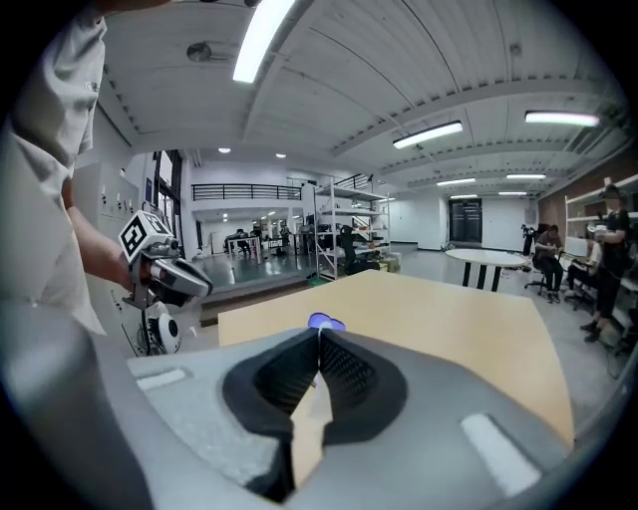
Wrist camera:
Distance from camera: which is greater, the spot at (457, 202) or the spot at (290, 136)?
A: the spot at (290, 136)
B: the spot at (457, 202)
B: the spot at (457, 202)
Is the spot at (401, 136) located more distant from the camera compared to the spot at (347, 290)?
A: No
B: Yes
B: Yes
Tell me how far into the scene the spot at (276, 293) sits, measured from the camera.
A: 2.55 m
B: 5.23 m
A: 2.55 m
Please estimate how far the spot at (297, 222) lies from the spot at (394, 142).
A: 2.42 m
B: 4.52 m
B: 4.52 m
